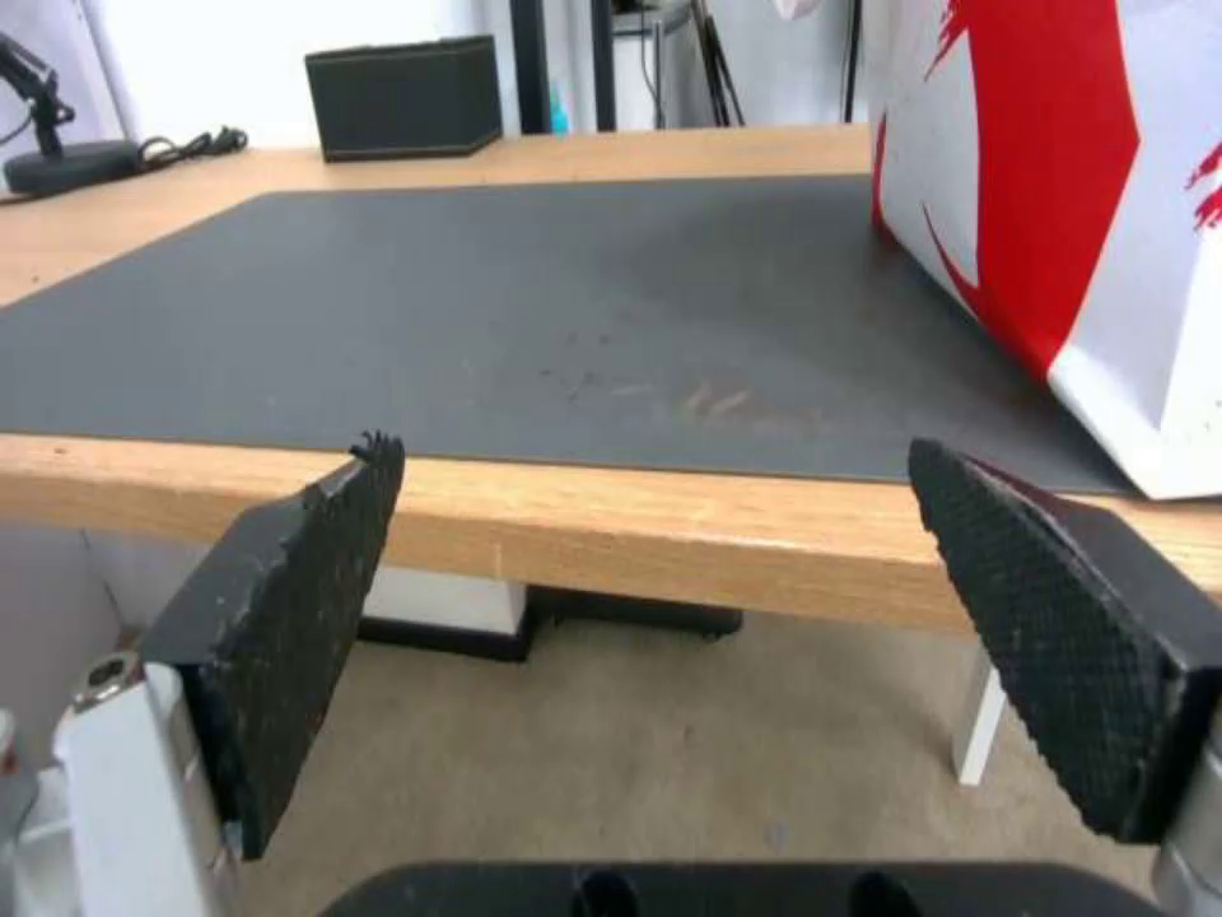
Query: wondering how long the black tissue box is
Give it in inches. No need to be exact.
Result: 9
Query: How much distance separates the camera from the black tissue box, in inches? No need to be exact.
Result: 29
